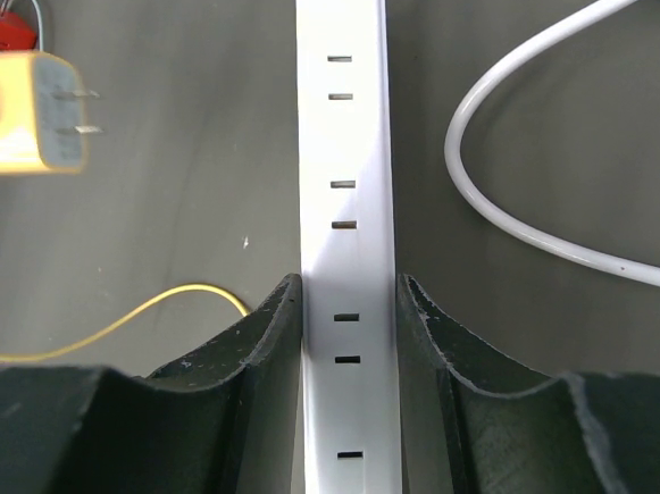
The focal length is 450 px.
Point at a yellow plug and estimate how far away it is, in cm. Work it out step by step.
Location: (43, 95)
Edge pixels: (49, 55), (49, 173)
Size in the image = 173 - 55 = 118 px
Real size: about 4.3 cm
Distance from the camera = focal length * real size / size in the image = 450 * 4.3 / 118 = 16.4 cm
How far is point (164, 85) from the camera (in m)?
0.311
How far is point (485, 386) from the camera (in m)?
0.063
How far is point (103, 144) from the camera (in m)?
0.347
